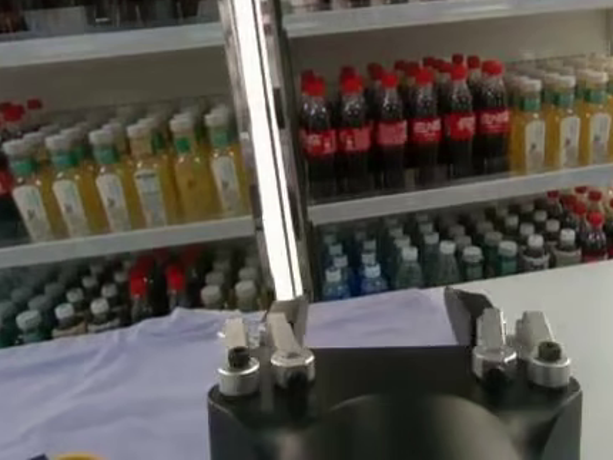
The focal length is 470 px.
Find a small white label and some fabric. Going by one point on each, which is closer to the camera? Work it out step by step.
Small white label: pixel (66, 190), depth ≈ 87.2 cm
Fabric: pixel (100, 395), depth ≈ 32.2 cm
Comparison: 32.2 < 87.2
Closer to the camera: fabric
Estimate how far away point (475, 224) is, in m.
1.15
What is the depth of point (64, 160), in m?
0.87
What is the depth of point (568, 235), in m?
1.01
